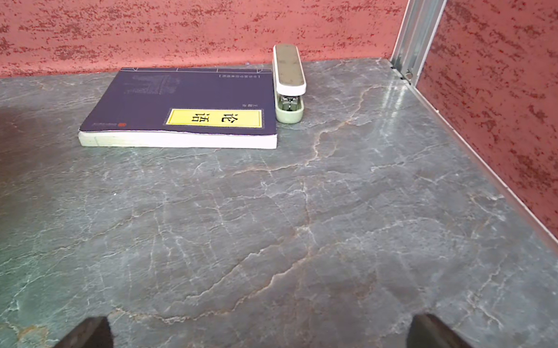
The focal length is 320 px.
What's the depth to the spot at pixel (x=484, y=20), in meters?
0.369

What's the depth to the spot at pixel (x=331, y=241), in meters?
0.239

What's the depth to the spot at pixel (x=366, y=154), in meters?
0.311

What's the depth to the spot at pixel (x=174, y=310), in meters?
0.194

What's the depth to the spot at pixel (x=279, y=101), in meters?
0.331

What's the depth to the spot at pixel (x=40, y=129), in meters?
0.305

